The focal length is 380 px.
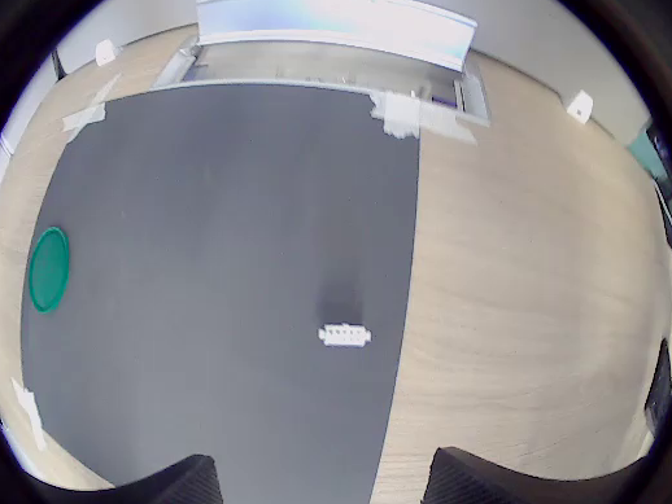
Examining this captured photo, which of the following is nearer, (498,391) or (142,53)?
(498,391)

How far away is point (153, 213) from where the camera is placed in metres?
0.251

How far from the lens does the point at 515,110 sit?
0.309 metres

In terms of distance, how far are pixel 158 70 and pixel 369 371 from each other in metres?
0.374

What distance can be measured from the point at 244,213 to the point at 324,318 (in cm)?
9.3

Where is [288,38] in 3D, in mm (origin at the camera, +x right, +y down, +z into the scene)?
(-53, -247, 330)

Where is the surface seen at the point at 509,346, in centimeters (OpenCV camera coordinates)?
(13.1, 6.9, 24.0)

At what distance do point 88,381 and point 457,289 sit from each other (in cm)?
30.6

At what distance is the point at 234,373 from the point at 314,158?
16.5 cm

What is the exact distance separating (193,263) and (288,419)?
125 mm

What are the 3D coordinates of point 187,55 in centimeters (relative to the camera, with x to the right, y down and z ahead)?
(-17.4, -24.2, 31.8)

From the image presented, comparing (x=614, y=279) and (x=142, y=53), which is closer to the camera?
(x=614, y=279)

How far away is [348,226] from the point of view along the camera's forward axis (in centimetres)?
25.6

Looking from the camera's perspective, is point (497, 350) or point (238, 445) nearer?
point (238, 445)

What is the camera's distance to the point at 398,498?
0.204 m

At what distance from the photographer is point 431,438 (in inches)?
8.62

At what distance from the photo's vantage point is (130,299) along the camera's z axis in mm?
232

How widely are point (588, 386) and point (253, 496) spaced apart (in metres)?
0.311

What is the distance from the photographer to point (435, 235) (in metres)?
0.259

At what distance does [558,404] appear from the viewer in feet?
0.745

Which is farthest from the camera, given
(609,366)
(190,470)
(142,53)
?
(142,53)

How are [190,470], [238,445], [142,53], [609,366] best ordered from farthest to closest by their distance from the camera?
[142,53]
[609,366]
[238,445]
[190,470]

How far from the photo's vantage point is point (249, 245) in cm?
24.8
